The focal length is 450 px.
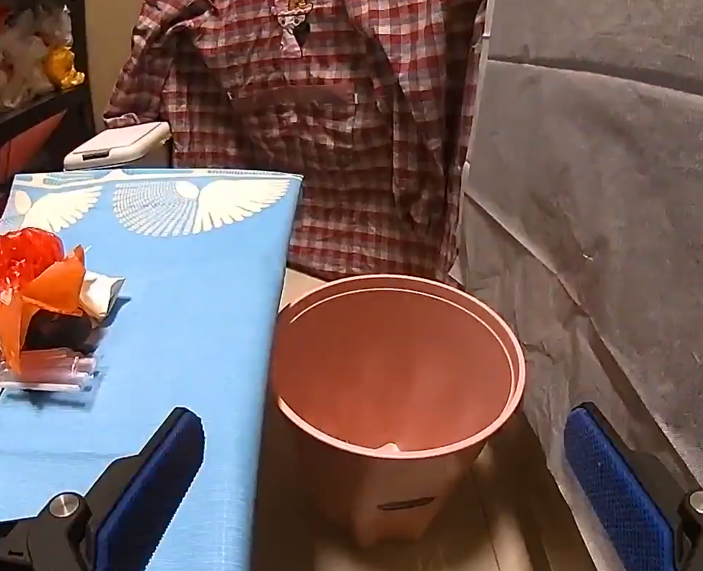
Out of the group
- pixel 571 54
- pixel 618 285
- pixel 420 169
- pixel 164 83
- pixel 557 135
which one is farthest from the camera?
pixel 164 83

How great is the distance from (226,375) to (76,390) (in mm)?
120

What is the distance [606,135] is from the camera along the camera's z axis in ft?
0.910

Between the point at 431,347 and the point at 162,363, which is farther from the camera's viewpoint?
the point at 431,347

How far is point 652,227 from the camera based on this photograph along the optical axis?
0.761ft

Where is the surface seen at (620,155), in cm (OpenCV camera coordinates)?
(18.8, -9.3, 26.2)

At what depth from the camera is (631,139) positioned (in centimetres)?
24.6

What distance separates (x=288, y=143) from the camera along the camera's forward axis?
2.883 feet

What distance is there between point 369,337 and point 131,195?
1.314 ft

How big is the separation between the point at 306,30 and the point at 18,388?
74.5 centimetres

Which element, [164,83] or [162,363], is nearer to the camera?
[162,363]

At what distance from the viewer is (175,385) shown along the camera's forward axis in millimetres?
296

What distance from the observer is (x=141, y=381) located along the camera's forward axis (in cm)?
29.8

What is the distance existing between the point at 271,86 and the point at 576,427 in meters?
0.882

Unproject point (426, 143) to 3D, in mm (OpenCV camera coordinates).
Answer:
(112, -214, 639)

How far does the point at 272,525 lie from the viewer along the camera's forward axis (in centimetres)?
51.1

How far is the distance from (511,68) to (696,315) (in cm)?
36.7

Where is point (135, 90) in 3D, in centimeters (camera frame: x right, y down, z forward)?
(-50.3, -44.5, 86.2)

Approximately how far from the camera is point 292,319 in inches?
18.31

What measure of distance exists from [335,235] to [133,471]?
0.874m

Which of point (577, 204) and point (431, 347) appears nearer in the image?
point (577, 204)

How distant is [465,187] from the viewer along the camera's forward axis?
60.1cm

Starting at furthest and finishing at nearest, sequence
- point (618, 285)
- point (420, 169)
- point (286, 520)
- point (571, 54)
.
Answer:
point (420, 169) > point (286, 520) > point (571, 54) > point (618, 285)
